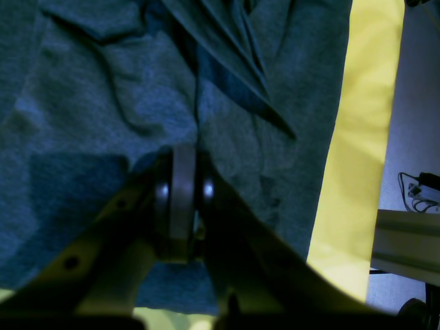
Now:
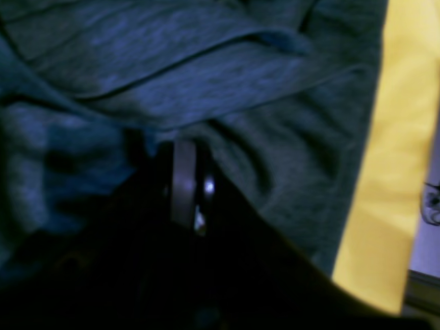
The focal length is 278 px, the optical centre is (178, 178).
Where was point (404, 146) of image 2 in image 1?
[371, 93]
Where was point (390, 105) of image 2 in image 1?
[359, 62]
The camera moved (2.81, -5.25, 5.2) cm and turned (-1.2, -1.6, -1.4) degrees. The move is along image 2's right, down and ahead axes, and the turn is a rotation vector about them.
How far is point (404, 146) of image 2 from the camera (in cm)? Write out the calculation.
In image 1: (371, 93)
Lens distortion: small
Corrected for the turn = (371, 93) rotated by (1.2, 1.6, 1.4) degrees = (386, 90)
Shift in y = 90 - 146 = -56 px
Pixels from centre = 90 - 178 = -88 px
Depth = (focal length * move down - pixels from centre * move ahead) / shift = (278 * (-5.25) - (-88) * 5.2) / (-56) = (-1459.5 - (-457.6)) / (-56) = -1001.9 / (-56) = 17.9 cm
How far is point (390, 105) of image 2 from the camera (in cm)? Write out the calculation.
In image 1: (359, 62)
Lens distortion: small
Corrected for the turn = (359, 62) rotated by (1.2, 1.6, 1.4) degrees = (375, 57)
Shift in y = 57 - 105 = -48 px
Pixels from centre = 57 - 178 = -121 px
Depth = (focal length * move down - pixels from centre * move ahead) / shift = (278 * (-5.25) - (-121) * 5.2) / (-48) = (-1459.5 - (-629.2)) / (-48) = -830.3 / (-48) = 17.3 cm
